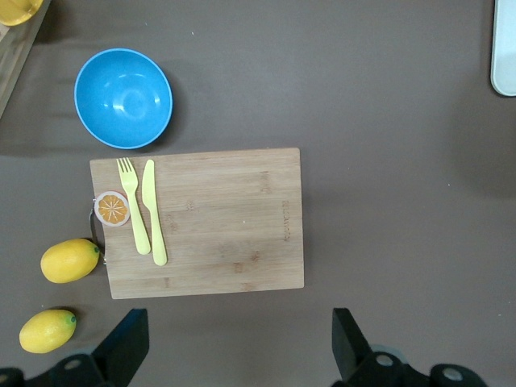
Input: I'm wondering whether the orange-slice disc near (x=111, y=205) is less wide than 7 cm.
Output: Yes.
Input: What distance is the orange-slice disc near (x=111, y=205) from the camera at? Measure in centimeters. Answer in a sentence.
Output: It's about 49.4 cm away.
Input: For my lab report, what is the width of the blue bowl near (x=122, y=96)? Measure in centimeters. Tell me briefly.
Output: 13.2 cm or so.
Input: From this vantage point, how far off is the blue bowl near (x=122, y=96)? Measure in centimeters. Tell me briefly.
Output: 46.3 cm from the camera.
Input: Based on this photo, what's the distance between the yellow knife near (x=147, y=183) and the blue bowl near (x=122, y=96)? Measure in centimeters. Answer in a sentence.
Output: They're about 13.5 cm apart.
